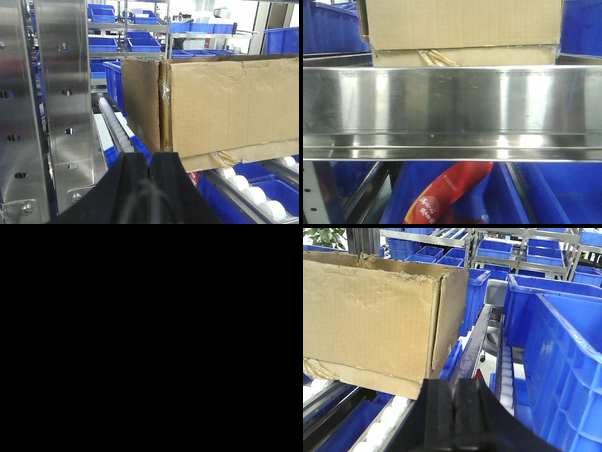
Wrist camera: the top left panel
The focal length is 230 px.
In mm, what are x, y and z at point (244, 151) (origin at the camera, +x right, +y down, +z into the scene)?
(181, 90, 417)

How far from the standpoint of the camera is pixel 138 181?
0.09 meters

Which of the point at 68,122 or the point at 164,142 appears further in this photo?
the point at 164,142

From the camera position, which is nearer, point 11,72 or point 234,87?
point 11,72

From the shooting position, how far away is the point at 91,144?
0.999 ft

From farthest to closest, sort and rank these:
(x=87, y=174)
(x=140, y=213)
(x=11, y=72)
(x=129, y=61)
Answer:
(x=129, y=61), (x=87, y=174), (x=11, y=72), (x=140, y=213)

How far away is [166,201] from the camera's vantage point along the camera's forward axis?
0.08 m

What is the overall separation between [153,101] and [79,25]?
19.1 centimetres

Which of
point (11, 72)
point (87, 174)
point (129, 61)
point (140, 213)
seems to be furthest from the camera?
point (129, 61)

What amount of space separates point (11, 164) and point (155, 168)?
0.741 ft

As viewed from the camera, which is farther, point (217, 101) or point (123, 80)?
point (123, 80)

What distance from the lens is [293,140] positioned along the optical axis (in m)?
0.46

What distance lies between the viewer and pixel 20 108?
0.24 m

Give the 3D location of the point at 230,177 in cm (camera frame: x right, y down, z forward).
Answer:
(15.3, 13.4, 41.0)

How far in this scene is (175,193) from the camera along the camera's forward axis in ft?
0.27

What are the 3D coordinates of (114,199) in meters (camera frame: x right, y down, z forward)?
(-0.009, 0.032, 0.075)

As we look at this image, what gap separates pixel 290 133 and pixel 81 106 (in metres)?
0.40

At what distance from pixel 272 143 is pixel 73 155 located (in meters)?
0.36

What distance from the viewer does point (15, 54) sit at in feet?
0.73

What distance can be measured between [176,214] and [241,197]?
13.81 inches

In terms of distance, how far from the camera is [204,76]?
1.167 ft

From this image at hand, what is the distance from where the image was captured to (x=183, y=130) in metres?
0.36

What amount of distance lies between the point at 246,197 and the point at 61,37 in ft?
1.14
